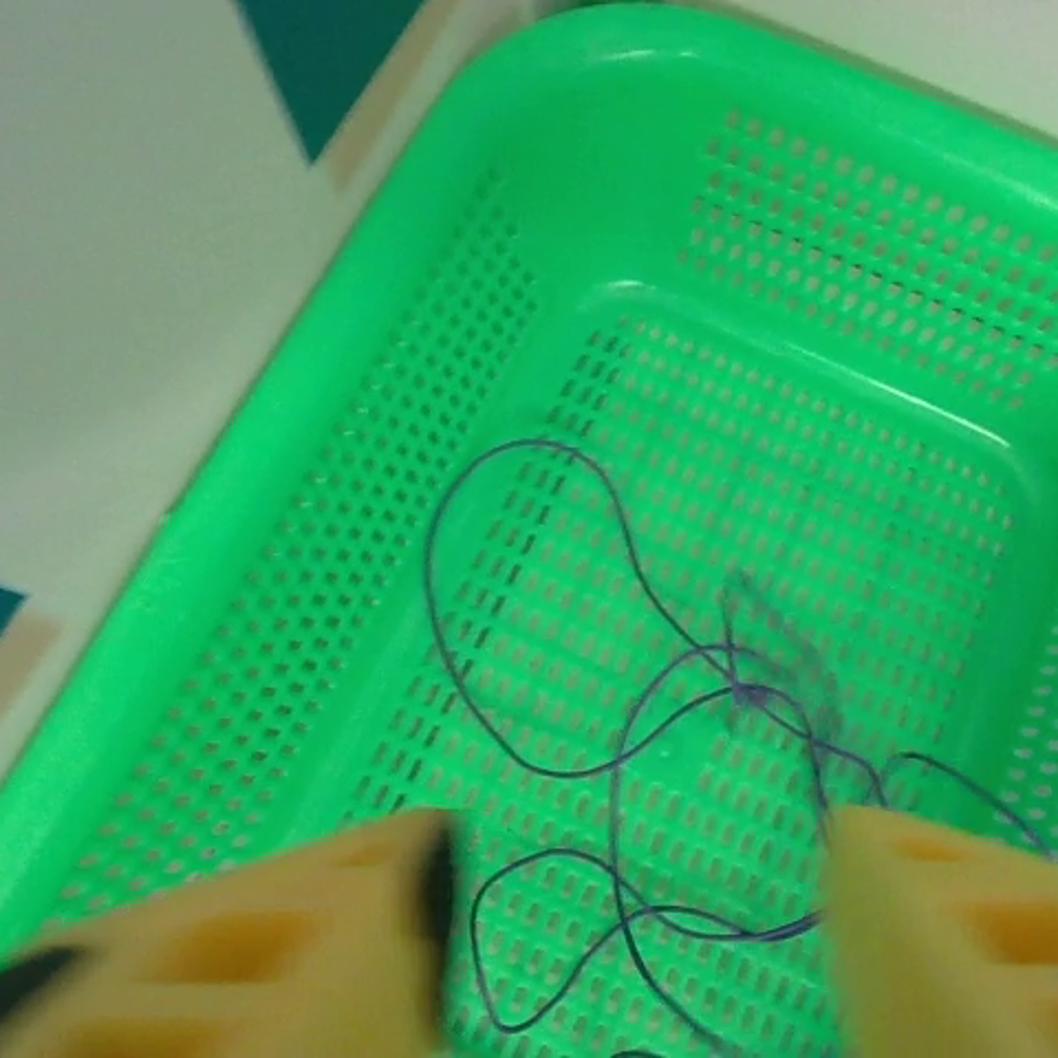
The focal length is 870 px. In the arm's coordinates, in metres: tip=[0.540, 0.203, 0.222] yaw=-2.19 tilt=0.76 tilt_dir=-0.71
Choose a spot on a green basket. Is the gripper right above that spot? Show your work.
Green basket: pixel (252, 549)
Spot straight below the gripper: (588, 821)
Error right in the picture ≈ -0.081 m
Error up in the picture ≈ 0.062 m
Picture right, in the arm's axes = (cos(yaw), sin(yaw)) = (cos(-2.19), sin(-2.19)) = (-0.580, -0.814)
Picture up, in the arm's axes = (-sin(yaw), cos(yaw)) = (0.814, -0.580)
Move = error right * picture right + error up * picture up = -0.081 * (-0.580, -0.814) + 0.062 * (0.814, -0.580) = (0.097, 0.030) m
Goal = tip + move = (0.540, 0.203) + (0.097, 0.030) = (0.637, 0.233) m
Distance to move = sqrt(0.097^2 + 0.030^2) = 0.102 m
Lined up (within 0.02 m)? 0.102 >= 0.02, so no
